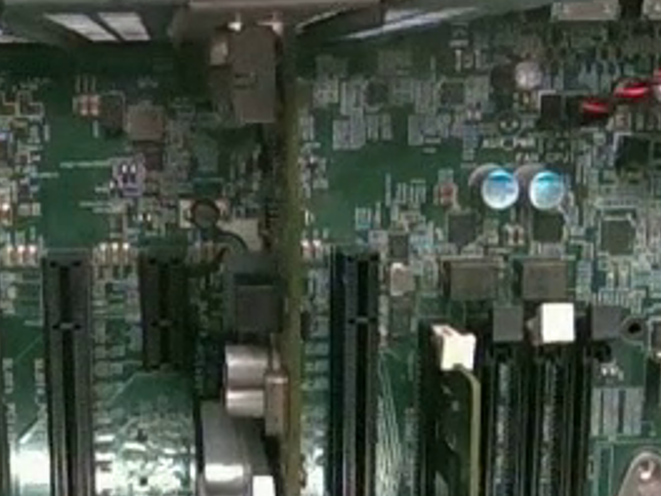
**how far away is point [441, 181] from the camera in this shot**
8.5 inches.

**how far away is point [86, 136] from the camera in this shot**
8.0 inches.

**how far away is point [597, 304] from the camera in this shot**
8.9 inches.

